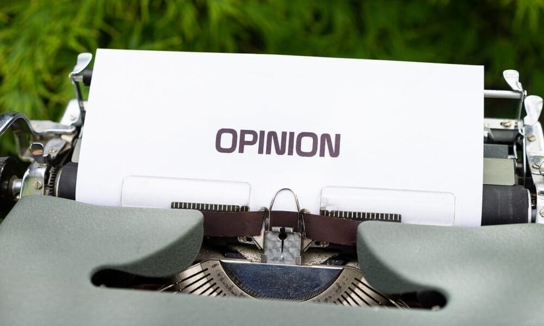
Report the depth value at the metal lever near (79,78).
502 millimetres.
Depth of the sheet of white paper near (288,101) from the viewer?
469 millimetres.
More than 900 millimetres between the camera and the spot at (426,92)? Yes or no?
No.
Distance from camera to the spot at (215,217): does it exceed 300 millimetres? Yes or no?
Yes.
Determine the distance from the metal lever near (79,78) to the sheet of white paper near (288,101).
124 millimetres.
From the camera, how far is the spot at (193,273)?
456 millimetres.
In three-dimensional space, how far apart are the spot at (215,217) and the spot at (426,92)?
130 millimetres.
